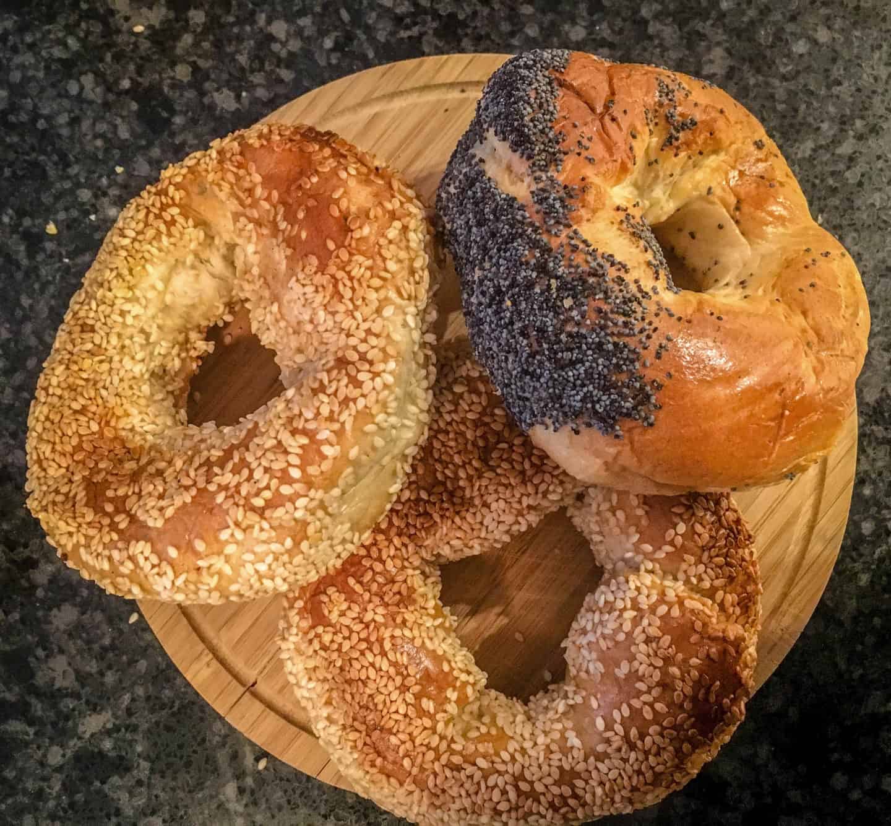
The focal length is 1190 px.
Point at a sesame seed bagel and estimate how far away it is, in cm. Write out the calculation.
Location: (301, 309)
Edges: (123, 595), (351, 145)
Size in the image = √((351 − 123)² + (595 − 145)²) = 504 px
Real size ≈ 11.8 cm
Depth = focal length × real size ÷ size in the image = 1190 × 11.8 ÷ 504 = 27.9 cm
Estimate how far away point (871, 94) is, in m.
0.33
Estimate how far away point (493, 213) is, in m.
0.26
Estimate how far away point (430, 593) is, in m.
0.30
